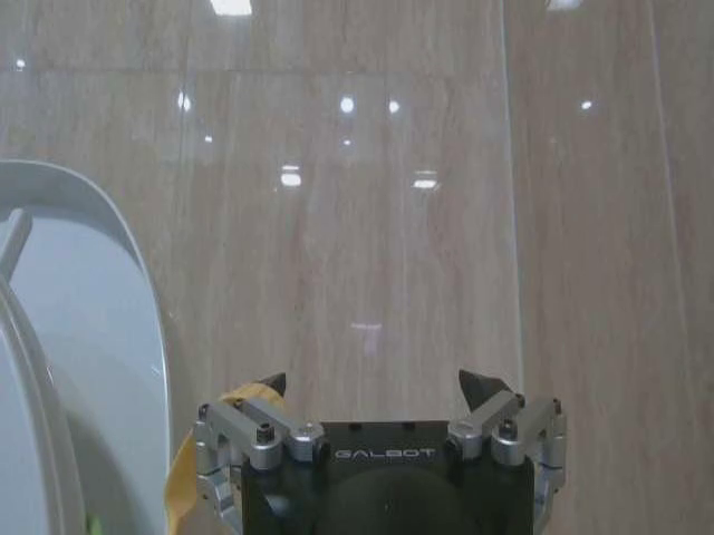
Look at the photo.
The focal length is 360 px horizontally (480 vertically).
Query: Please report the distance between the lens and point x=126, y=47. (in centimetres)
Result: In this image, the depth of point x=126, y=47 is roughly 50.6 cm.
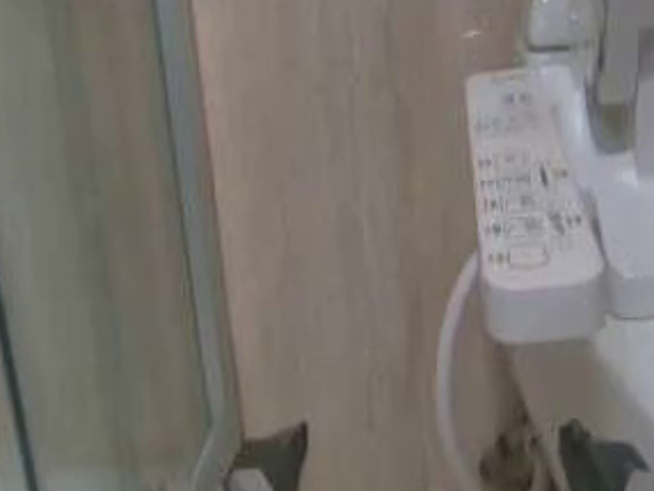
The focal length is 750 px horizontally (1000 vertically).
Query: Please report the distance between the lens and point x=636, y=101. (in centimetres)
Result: In this image, the depth of point x=636, y=101 is roughly 51.1 cm.
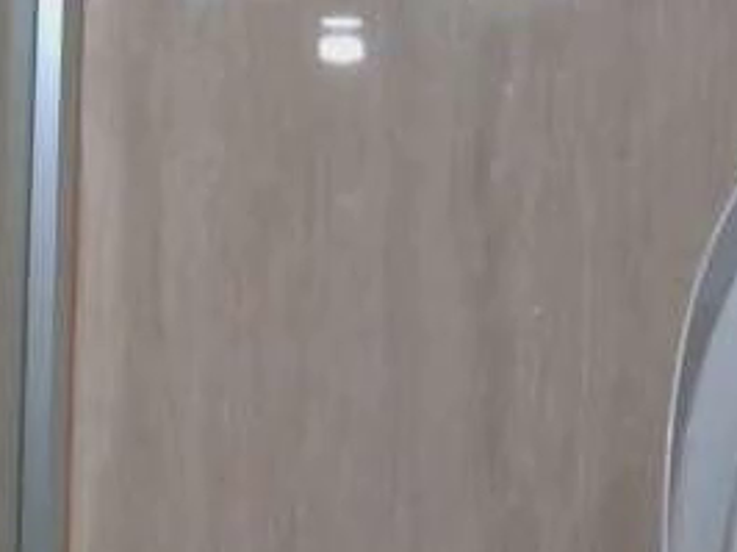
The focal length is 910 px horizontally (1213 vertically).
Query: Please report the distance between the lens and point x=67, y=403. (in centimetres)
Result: In this image, the depth of point x=67, y=403 is roughly 70.7 cm.
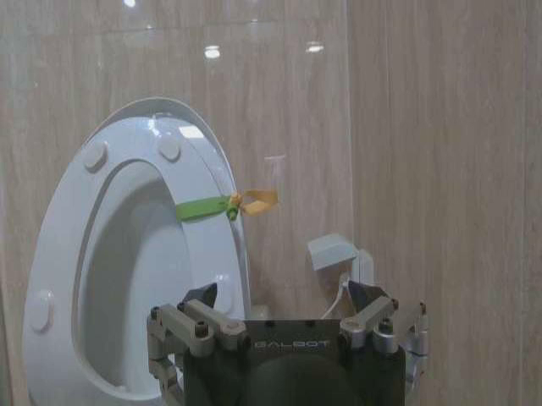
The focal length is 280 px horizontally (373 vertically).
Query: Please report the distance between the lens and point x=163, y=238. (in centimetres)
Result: In this image, the depth of point x=163, y=238 is roughly 54.3 cm.
